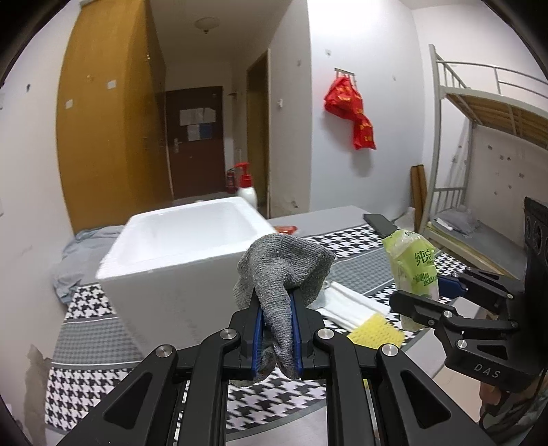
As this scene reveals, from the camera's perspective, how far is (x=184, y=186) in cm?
356.8

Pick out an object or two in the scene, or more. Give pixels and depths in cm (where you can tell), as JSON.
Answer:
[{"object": "grey knitted cloth", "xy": [284, 271], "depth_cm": 10.8}, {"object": "white foam box", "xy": [185, 247]}]

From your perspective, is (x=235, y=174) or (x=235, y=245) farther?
(x=235, y=174)

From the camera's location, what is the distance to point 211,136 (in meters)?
3.378

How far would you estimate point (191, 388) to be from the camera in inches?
1.93

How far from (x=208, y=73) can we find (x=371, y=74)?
9.777 feet

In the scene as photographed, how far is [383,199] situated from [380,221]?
5.011 feet

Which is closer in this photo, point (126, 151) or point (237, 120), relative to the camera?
point (126, 151)

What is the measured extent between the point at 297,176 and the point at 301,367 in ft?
5.688

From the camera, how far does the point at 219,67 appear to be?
279.6cm

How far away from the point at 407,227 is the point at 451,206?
0.588 m

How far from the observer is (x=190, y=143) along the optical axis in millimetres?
3289

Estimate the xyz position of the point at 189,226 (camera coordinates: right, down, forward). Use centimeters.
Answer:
(-13.2, -1.9, 30.3)

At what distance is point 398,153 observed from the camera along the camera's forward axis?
1.746 m

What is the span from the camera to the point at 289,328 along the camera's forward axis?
3.56 inches

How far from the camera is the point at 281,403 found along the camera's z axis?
0.187 meters

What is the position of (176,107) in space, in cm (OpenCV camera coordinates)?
(-173.6, -231.0, 288.1)
